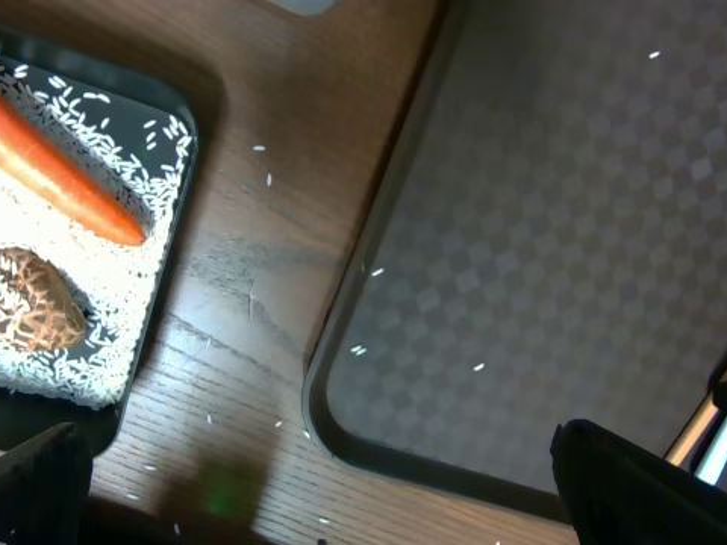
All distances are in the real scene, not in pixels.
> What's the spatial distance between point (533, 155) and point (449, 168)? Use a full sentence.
Point (533, 155) and point (449, 168) sit about 49 millimeters from each other.
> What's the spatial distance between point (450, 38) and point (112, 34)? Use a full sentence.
Point (450, 38) and point (112, 34) sit about 169 millimeters from each other.
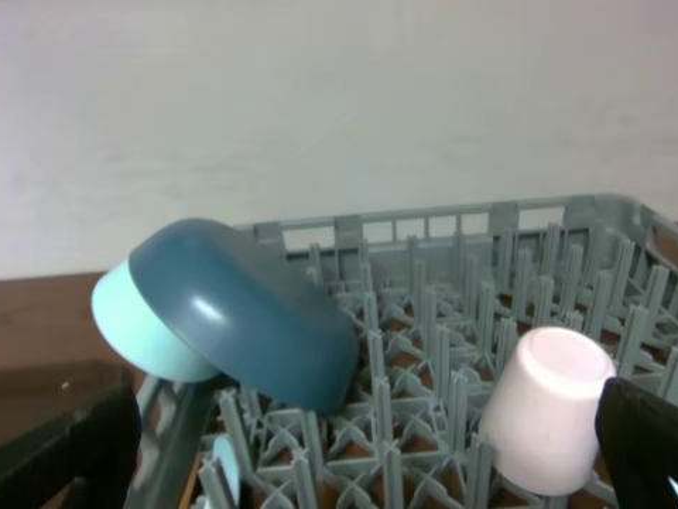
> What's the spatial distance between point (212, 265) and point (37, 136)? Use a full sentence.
Point (212, 265) and point (37, 136) sit about 448 millimeters from each other.
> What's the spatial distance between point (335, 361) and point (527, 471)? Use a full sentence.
Point (335, 361) and point (527, 471) sit about 143 millimeters from each other.
